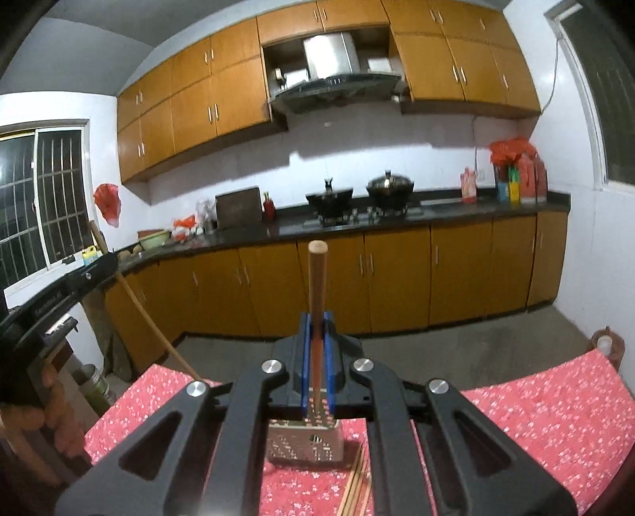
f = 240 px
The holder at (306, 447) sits 10.0 in from the camera.
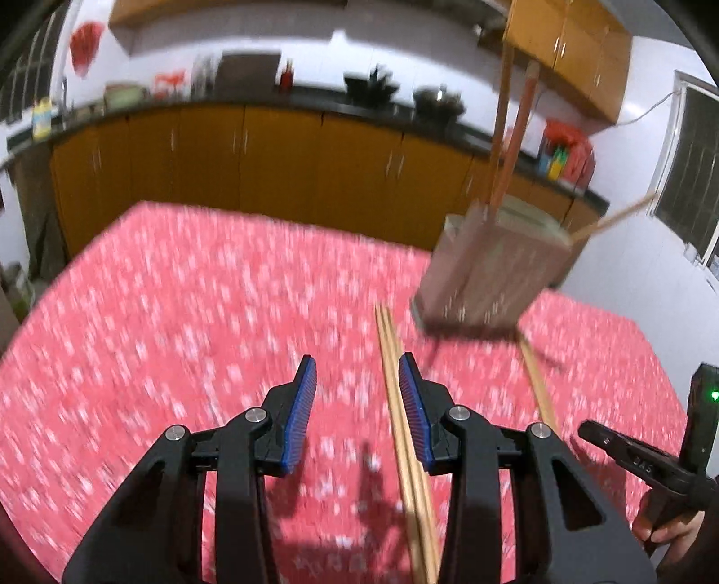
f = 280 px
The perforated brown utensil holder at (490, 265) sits 9.0 in from the camera.
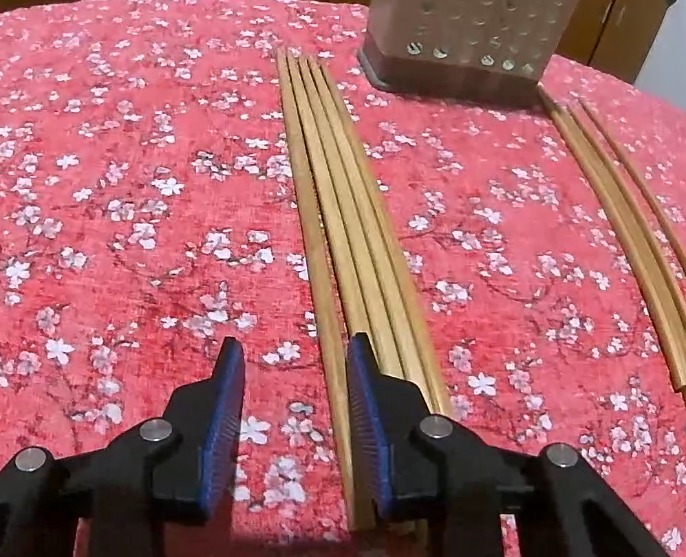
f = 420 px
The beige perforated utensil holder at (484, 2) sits 8.0 in from the camera.
